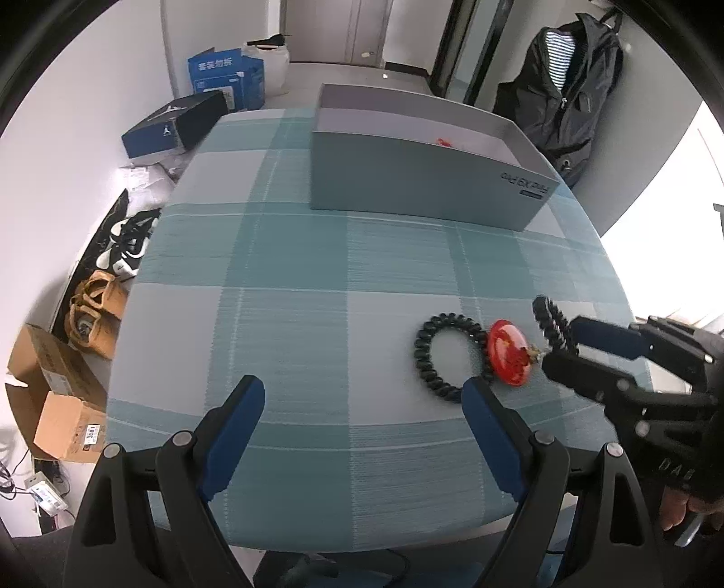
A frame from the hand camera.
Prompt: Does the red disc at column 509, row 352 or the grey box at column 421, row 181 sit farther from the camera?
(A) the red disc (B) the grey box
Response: (B)

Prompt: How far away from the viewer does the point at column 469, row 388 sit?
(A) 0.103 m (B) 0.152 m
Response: (A)

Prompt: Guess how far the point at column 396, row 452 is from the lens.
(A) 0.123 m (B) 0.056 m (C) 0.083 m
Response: (A)

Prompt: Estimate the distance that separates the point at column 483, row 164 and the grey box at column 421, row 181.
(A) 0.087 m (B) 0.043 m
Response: (B)

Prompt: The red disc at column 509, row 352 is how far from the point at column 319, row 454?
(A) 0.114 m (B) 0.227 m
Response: (A)

